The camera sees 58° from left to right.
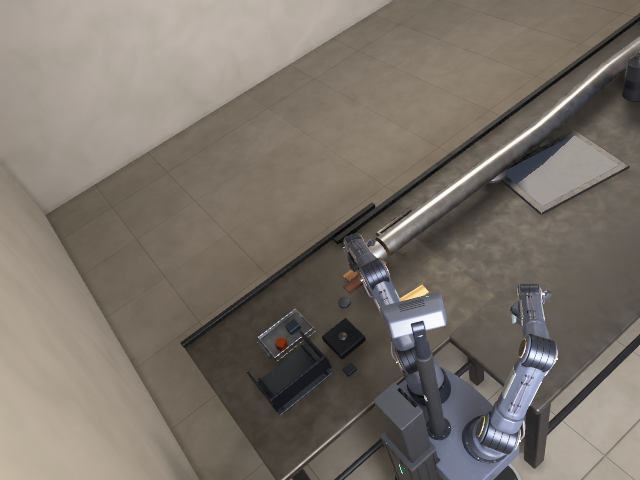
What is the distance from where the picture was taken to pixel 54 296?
2.791 meters

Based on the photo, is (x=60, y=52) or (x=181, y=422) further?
(x=60, y=52)

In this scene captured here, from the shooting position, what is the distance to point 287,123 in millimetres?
5070

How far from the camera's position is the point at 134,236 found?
14.909ft

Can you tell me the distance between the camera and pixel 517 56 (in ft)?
16.134

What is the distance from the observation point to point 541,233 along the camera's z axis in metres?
2.648

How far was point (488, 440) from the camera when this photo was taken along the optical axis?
180.7cm

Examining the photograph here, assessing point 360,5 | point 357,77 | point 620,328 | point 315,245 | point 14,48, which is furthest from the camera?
point 360,5

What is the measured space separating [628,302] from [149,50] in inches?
162.35

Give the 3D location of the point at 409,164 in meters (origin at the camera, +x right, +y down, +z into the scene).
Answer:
(0.678, -0.572, 4.337)

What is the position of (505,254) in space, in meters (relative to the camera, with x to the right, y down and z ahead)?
(0.849, 0.066, 2.618)

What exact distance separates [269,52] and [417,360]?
14.696ft

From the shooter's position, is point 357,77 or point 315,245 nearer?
point 315,245

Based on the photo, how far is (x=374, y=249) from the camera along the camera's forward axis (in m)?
2.625

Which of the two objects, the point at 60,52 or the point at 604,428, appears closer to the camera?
the point at 604,428

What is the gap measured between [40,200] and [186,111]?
4.920 feet

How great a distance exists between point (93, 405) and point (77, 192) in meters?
3.482

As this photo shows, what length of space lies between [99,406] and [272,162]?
2947 millimetres

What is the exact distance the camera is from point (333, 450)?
3.010m

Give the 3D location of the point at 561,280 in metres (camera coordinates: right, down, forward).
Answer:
(1.038, 0.174, 2.458)

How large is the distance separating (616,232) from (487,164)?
2.158 ft

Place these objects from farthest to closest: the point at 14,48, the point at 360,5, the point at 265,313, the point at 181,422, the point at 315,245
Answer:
the point at 360,5
the point at 14,48
the point at 181,422
the point at 315,245
the point at 265,313

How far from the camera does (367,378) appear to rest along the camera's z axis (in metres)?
2.370
